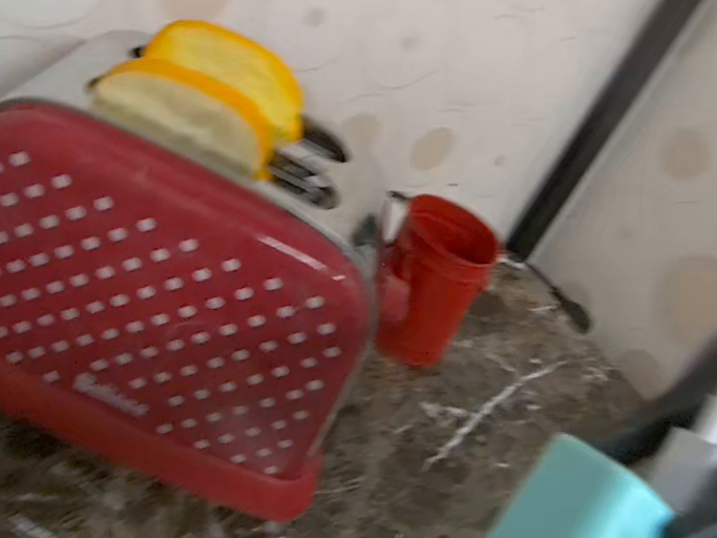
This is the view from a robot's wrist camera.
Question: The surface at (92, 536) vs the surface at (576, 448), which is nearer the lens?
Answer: The surface at (576, 448)

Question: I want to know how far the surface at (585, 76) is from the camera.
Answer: 819 millimeters

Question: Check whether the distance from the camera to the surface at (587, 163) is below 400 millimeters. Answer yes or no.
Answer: No

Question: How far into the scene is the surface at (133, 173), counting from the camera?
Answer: 351 millimeters

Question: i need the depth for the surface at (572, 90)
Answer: 829 millimeters

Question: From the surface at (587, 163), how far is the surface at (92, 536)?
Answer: 692 millimeters

